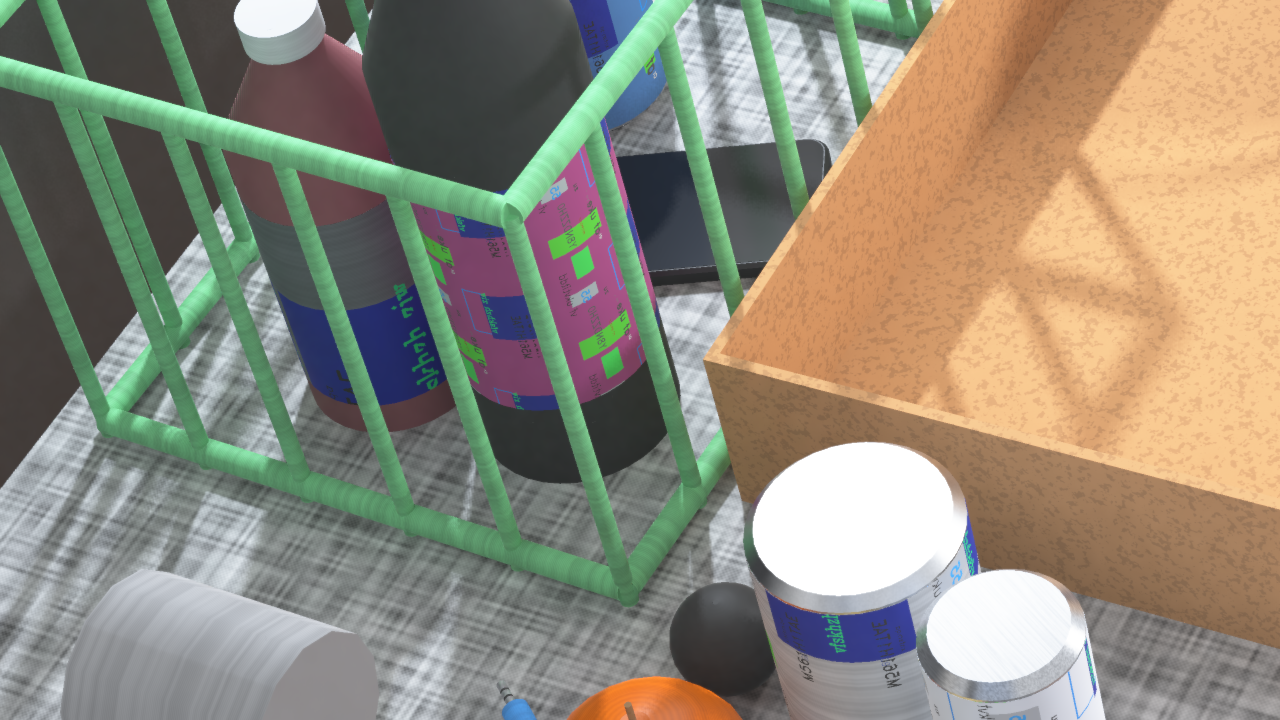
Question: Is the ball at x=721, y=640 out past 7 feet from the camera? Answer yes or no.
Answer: no

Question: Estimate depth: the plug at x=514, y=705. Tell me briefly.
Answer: 5.1 feet, roughly.

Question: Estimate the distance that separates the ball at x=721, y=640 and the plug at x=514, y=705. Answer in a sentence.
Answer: I'd say 0.3 feet.

